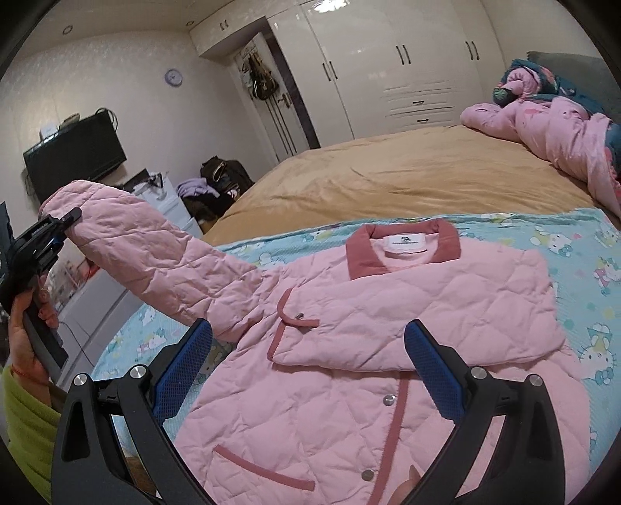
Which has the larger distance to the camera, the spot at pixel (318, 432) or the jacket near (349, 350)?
jacket near (349, 350)

